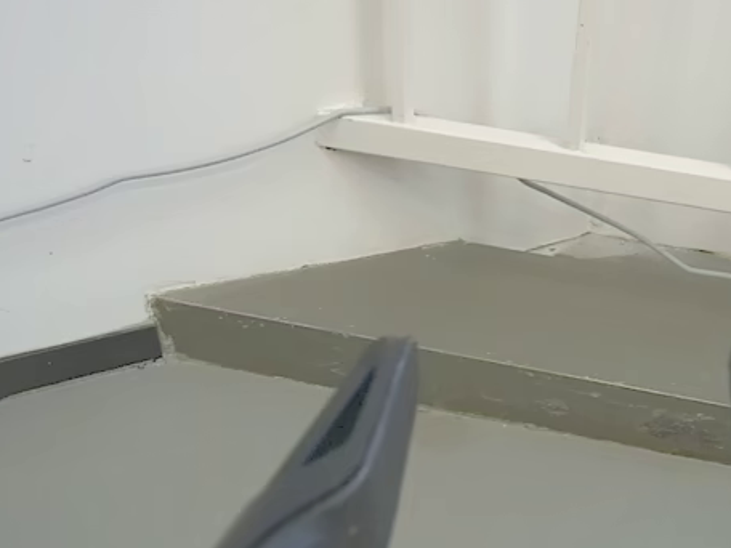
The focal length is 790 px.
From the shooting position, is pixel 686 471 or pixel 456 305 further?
pixel 456 305

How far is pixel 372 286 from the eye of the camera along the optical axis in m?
0.935

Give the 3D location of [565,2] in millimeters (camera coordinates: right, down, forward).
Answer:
(239, -331, 932)

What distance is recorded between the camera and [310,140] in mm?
890

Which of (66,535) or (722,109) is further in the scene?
(722,109)

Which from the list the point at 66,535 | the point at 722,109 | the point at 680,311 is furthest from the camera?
the point at 722,109

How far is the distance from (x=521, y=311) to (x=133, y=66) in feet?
1.498

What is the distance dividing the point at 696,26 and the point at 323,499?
3.249 feet

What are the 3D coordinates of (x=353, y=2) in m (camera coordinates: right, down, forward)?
(-0.009, -0.277, 0.829)

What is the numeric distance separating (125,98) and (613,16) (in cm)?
57.0

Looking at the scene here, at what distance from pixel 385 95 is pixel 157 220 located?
10.63 inches

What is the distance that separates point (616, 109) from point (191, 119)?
0.532 metres

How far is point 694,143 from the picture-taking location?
98.5 centimetres

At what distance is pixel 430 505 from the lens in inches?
28.77

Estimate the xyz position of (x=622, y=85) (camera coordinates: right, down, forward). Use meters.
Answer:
(0.334, -0.251, 0.992)

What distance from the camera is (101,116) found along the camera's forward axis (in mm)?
807

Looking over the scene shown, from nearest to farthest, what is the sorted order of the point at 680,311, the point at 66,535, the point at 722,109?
the point at 66,535 → the point at 680,311 → the point at 722,109

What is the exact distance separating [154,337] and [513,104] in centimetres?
49.9

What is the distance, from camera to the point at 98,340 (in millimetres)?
920

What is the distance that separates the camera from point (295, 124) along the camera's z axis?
2.858ft

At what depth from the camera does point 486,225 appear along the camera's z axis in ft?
3.375

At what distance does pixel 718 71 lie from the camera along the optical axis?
0.934 meters
